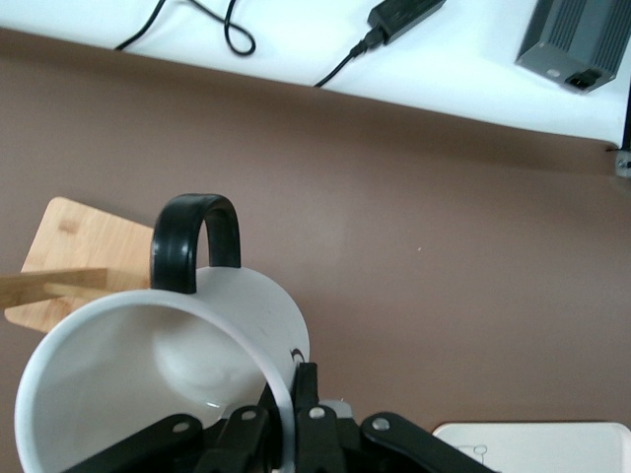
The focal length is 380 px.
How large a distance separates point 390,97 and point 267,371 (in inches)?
19.40

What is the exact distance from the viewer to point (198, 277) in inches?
5.84

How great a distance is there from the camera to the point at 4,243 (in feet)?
1.536

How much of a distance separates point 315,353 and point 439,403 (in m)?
0.185

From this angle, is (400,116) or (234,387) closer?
(234,387)

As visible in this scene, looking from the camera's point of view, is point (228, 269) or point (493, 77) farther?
point (493, 77)

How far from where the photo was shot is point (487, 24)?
1.831 ft

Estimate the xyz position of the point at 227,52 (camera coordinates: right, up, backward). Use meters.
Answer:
(-0.123, 0.254, -0.513)

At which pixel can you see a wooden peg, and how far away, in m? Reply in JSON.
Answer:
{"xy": [55, 286], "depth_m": 0.345}

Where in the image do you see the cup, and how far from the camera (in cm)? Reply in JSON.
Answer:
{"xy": [159, 374], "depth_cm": 18.3}

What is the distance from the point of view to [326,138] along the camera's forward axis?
0.520 metres

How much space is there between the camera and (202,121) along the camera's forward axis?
1.647ft

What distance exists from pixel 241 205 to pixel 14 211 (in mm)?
278

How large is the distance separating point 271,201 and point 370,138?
16.2 cm

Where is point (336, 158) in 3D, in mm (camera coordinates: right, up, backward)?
(25, 112, -520)

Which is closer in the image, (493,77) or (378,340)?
(378,340)

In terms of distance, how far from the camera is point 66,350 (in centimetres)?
13.6

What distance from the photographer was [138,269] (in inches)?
18.77

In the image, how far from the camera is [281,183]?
0.510 m
